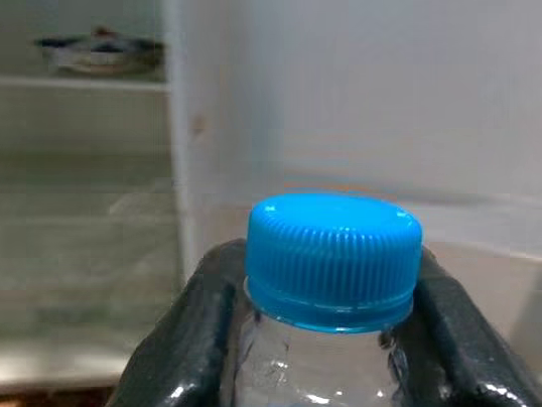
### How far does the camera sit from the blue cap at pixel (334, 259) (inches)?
2.4 in.

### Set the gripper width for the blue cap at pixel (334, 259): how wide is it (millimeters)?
29 mm.

